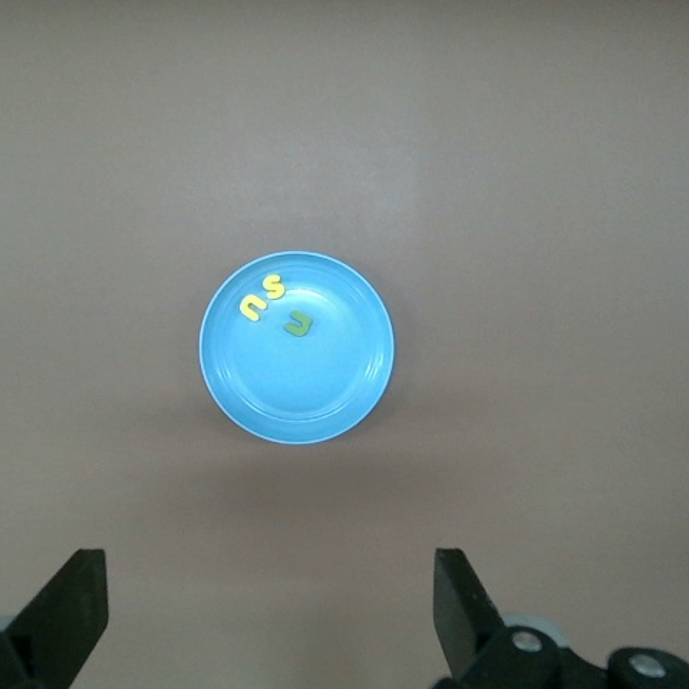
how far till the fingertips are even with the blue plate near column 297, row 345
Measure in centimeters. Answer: 42.2 cm
